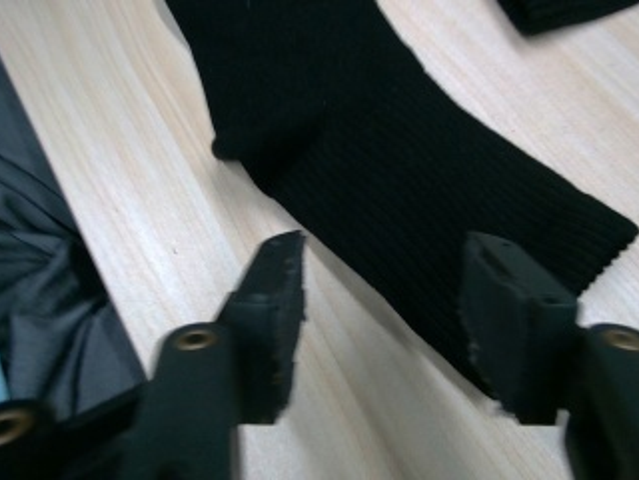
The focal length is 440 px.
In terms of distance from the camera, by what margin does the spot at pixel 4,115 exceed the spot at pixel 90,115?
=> 0.070 m
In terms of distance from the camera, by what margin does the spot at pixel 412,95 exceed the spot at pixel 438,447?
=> 0.036 m
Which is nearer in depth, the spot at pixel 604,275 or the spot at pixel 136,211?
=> the spot at pixel 604,275
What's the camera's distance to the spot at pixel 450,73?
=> 0.166 m
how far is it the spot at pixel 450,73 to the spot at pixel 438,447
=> 0.133 m
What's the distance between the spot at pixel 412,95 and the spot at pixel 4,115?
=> 0.221 m
